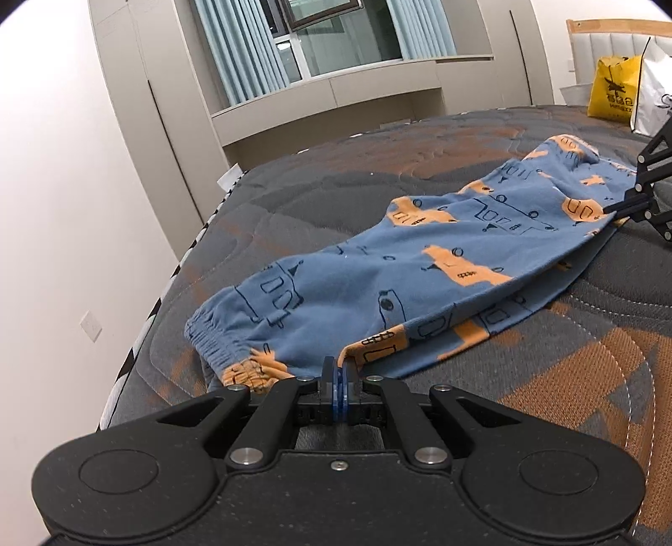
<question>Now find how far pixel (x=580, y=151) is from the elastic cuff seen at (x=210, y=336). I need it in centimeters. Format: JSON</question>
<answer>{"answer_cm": 55.3}</answer>
